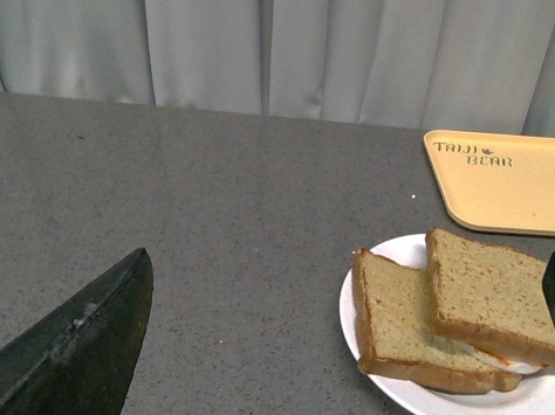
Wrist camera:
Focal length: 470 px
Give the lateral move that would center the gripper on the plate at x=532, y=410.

154 mm to the right

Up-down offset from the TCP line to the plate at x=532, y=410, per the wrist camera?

241 mm down

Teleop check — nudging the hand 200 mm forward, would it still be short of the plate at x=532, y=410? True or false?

false

